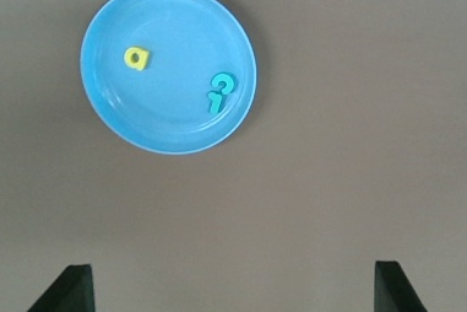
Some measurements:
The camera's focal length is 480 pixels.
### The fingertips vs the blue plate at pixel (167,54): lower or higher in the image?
lower

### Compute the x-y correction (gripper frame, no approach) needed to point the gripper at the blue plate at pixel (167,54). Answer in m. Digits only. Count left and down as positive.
[0.104, -0.073]

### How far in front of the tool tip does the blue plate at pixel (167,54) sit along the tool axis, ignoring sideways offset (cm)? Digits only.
38.6

